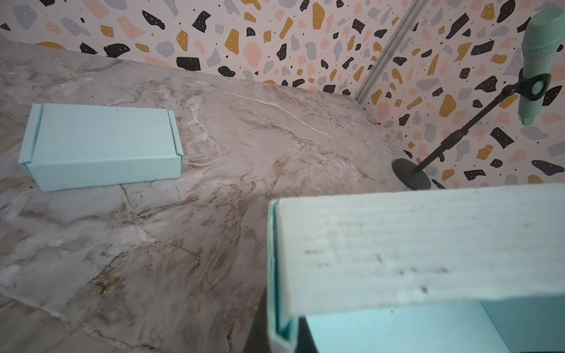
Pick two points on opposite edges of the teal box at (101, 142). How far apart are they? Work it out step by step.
Actual size ≈ 10.8 cm
Edge pixels: (99, 185), (103, 106)
Apparent size = sqrt((103 - 99)^2 + (185 - 106)^2) = 79 px
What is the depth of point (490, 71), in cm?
54.0
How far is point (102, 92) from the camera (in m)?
0.360
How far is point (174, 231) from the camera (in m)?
0.260
